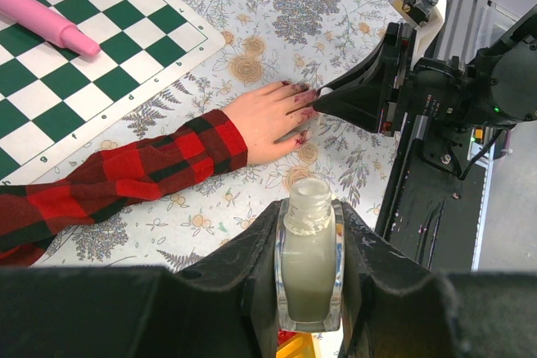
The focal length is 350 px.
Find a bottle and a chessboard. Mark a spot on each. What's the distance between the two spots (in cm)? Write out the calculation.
Bottle: pixel (310, 223), depth ≈ 10.7 cm
Chessboard: pixel (47, 95), depth ≈ 38.8 cm
Offset in the image plane ≈ 31.2 cm
Depth offset = 38.8 - 10.7 = 28.1 cm
Total distance = √(offset in the image plane² + depth offset²) = √(31.2² + 28.1²) = 42.0 cm
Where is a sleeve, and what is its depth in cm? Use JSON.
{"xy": [137, 173], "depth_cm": 33.5}
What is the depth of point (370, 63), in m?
0.364
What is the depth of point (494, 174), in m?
0.527
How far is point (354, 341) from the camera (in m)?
0.084
